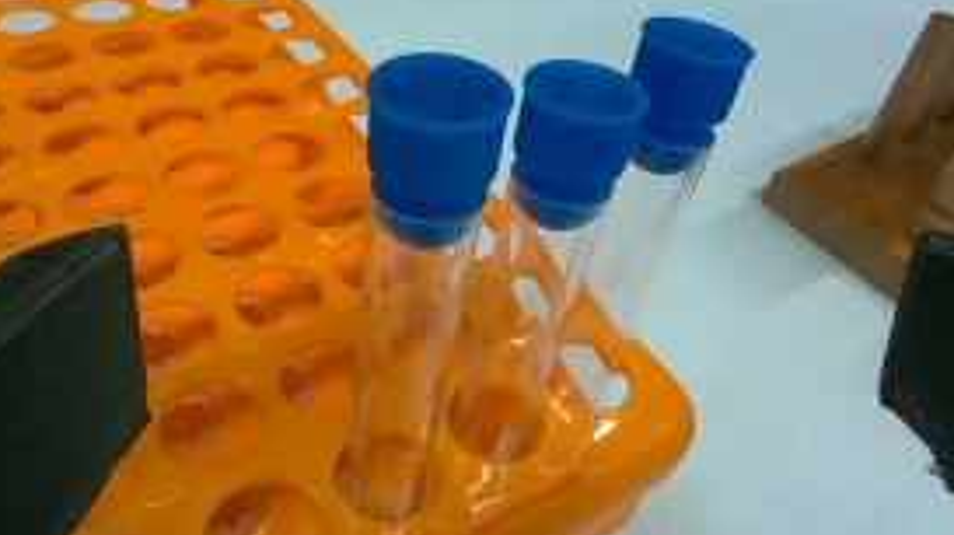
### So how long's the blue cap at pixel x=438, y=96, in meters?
It measures roughly 0.022 m.

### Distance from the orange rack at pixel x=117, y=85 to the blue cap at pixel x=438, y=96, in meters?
They're about 0.152 m apart.

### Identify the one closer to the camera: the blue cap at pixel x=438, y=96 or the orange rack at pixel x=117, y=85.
It's the blue cap.

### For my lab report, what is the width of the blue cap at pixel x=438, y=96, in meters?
I'd say 0.014 m.

